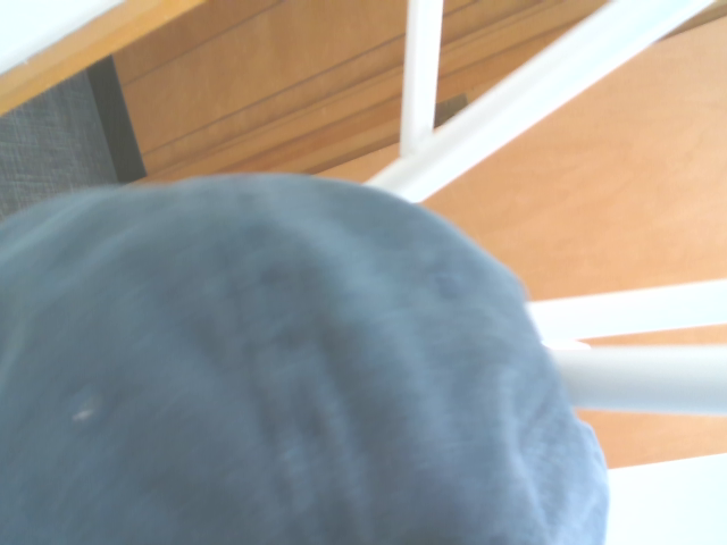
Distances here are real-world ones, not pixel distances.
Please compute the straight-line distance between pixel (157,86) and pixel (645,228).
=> Around 1.01 m.
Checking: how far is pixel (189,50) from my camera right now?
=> 1.41 m from the camera.
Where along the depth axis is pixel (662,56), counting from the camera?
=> Approximately 1.18 m.
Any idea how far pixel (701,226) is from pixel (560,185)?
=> Best guess: 0.26 m.
